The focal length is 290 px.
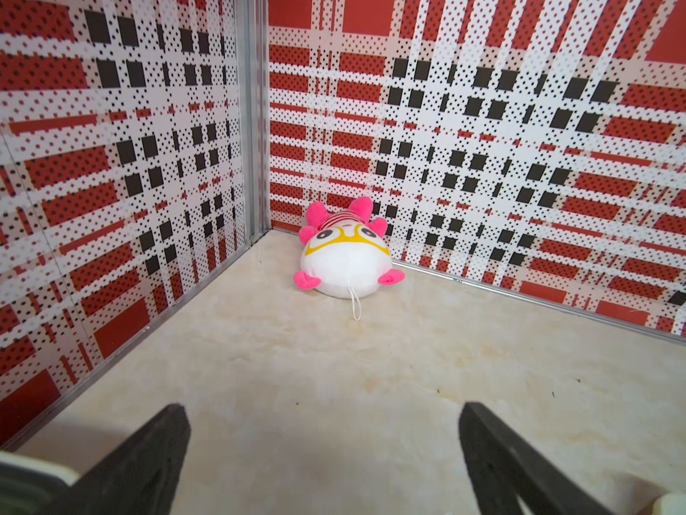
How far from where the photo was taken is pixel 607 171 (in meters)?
0.415

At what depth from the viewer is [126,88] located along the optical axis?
10.64 inches

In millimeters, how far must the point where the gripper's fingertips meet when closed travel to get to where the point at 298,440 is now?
180

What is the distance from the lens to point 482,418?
8.8cm

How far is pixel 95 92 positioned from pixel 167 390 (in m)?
0.264

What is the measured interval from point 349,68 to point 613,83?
0.325m

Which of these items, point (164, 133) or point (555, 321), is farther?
point (555, 321)

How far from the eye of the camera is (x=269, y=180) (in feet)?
1.747

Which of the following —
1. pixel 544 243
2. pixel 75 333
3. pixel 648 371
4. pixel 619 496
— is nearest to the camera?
pixel 619 496

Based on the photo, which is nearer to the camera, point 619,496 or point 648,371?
point 619,496

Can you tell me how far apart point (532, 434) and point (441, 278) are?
23.6 centimetres

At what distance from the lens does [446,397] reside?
0.990 ft

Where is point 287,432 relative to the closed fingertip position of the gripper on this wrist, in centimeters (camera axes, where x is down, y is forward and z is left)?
(9.2, 15.2, 4.2)

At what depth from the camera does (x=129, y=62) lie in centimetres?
26.7

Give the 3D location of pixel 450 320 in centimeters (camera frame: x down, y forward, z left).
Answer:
(7.9, 40.2, -14.3)

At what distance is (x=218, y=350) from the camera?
30.3 centimetres

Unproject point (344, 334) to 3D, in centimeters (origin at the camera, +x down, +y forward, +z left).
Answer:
(8.6, 35.1, 0.0)

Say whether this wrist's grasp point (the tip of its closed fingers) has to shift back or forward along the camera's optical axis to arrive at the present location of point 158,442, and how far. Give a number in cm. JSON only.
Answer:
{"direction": "back", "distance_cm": 1.9}

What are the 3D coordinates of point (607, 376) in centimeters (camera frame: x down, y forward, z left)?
(12.9, 36.1, -30.6)

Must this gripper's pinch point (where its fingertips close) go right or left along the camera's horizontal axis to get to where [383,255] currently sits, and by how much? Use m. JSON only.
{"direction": "right", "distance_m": 0.057}

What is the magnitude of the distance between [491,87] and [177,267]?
48.7 centimetres

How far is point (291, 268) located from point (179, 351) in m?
0.192

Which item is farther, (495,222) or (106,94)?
(495,222)

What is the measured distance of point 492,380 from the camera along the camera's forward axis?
329 mm

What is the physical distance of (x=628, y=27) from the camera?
0.342 meters

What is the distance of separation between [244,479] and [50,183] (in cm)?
27.8

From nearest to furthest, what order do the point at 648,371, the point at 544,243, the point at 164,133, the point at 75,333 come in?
the point at 75,333 → the point at 164,133 → the point at 648,371 → the point at 544,243
